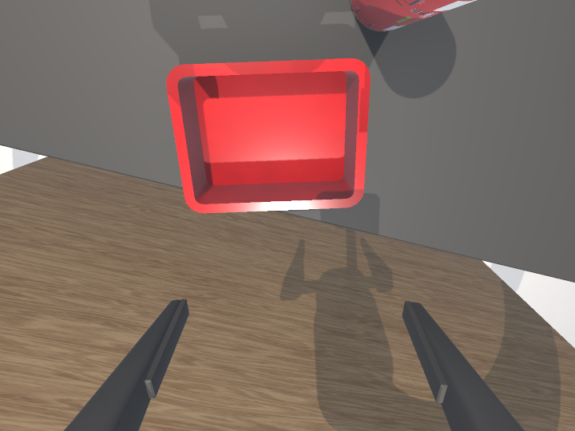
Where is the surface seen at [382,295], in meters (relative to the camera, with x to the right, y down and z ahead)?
(0.192, 0.163, 0.690)

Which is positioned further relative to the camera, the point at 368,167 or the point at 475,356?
the point at 475,356

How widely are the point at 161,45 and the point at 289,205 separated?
155mm

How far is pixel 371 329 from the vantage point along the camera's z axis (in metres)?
0.58

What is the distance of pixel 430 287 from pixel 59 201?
81.8cm

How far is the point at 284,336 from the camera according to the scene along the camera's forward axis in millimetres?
510

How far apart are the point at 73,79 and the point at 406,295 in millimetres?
673

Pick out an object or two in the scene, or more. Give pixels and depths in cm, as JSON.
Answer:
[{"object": "tray", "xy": [271, 133], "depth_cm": 28.1}]

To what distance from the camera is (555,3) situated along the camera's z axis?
25.1cm

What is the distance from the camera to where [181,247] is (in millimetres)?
655

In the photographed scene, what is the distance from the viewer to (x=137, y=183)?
87.5 cm

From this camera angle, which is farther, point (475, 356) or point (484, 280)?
point (484, 280)

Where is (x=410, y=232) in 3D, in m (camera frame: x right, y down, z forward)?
(0.118, 0.016, 0.324)

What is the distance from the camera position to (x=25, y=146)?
0.934 ft

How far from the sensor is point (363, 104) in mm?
230

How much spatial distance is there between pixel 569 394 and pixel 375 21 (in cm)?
68.1

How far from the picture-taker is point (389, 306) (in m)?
0.66

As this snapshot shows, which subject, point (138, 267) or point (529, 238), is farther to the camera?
point (138, 267)
